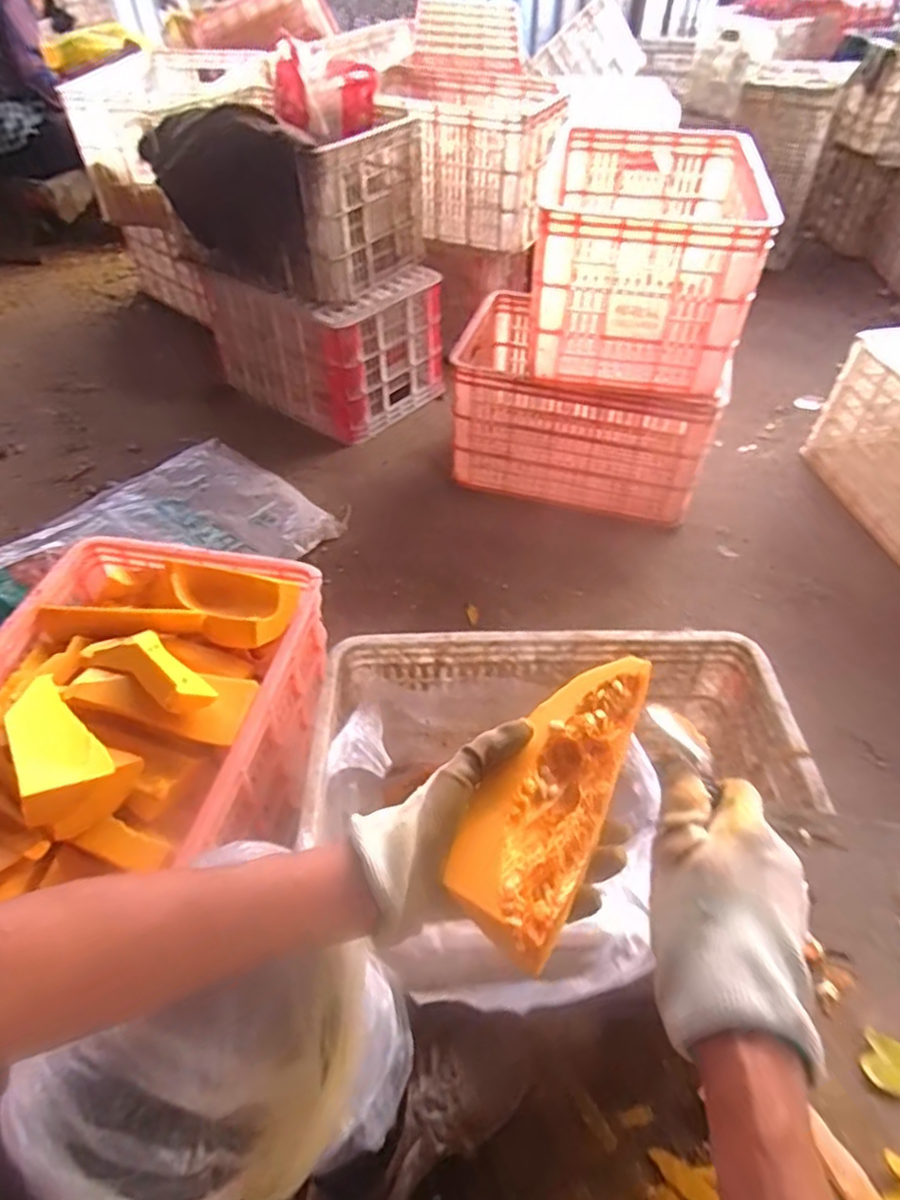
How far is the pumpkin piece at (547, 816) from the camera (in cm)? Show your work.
Edges: (633, 656), (509, 959)
Physical size ≈ 21.1 cm
Size in the image = √((633 - 509)² + (959 - 656)²) = 327 px
Focal length ≈ 680 px
Depth = focal length · physical size / size in the image = 680 · 21.1 / 327 = 43.9 cm
